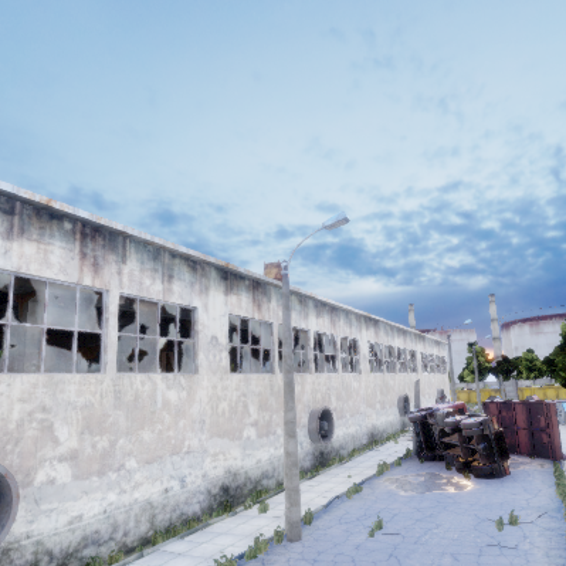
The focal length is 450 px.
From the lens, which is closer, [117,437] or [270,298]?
[117,437]

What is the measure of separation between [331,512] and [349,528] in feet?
6.86

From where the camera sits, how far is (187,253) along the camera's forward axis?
58.5 ft

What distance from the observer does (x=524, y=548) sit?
37.4 feet

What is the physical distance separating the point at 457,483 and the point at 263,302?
1246 cm

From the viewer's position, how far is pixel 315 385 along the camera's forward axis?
2636 centimetres

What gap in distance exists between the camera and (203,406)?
58.7ft

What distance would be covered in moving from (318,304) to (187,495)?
1449 centimetres

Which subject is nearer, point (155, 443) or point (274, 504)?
point (155, 443)

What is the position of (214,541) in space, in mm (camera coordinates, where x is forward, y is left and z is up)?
(14478, 2101, -8330)

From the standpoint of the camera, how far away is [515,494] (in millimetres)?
16779

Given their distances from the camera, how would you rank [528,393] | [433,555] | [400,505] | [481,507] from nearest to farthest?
1. [433,555]
2. [481,507]
3. [400,505]
4. [528,393]

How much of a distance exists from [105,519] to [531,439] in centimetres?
2211

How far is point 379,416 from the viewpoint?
35289mm

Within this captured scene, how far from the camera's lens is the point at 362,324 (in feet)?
114

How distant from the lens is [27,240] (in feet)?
42.9

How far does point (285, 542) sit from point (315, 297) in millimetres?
15206

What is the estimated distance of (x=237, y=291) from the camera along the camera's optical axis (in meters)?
21.0

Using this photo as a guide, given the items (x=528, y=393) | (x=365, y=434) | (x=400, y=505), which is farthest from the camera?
(x=528, y=393)

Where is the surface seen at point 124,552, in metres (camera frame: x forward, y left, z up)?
(13.93, 4.68, -8.17)

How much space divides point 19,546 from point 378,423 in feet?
90.3

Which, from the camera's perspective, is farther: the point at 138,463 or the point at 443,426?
the point at 443,426

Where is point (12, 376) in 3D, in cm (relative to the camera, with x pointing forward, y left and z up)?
(1213, 663, -241)
